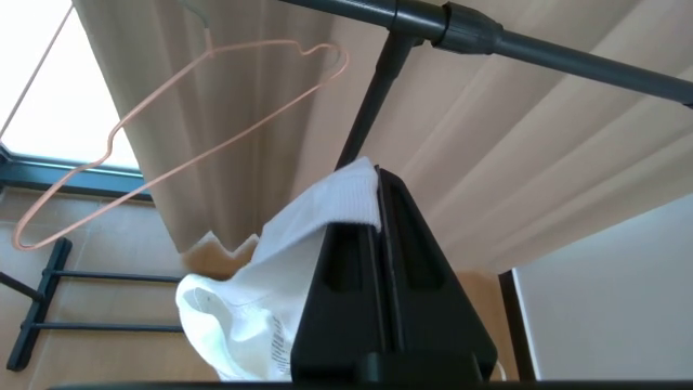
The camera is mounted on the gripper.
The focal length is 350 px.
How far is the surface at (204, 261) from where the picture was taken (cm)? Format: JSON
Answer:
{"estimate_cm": 128.3}
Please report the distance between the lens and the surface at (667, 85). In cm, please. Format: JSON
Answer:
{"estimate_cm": 28.8}
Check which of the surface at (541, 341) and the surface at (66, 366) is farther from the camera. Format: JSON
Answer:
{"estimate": "surface at (541, 341)"}
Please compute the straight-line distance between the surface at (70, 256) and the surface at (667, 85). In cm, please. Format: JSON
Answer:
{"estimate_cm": 150.9}
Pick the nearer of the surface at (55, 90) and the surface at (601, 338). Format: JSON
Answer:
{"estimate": "surface at (55, 90)"}
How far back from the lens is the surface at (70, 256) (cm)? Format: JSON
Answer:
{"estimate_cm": 116.4}
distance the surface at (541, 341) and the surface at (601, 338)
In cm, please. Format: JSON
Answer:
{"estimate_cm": 25.5}
